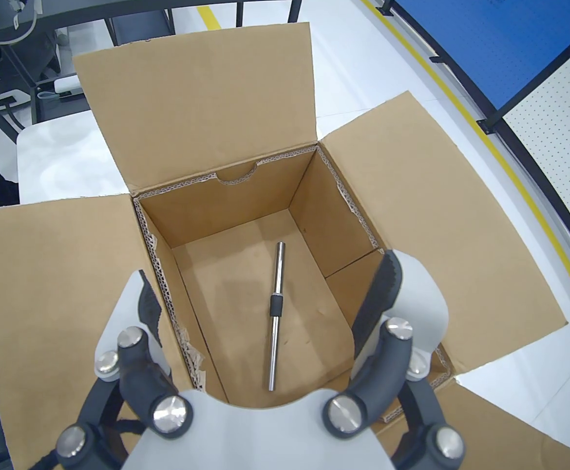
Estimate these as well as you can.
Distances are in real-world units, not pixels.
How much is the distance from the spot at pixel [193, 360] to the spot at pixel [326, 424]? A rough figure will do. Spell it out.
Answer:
one hundred eighty-five millimetres
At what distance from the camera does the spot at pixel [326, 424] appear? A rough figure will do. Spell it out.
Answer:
fifty-three millimetres
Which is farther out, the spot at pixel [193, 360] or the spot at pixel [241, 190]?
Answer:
the spot at pixel [241, 190]
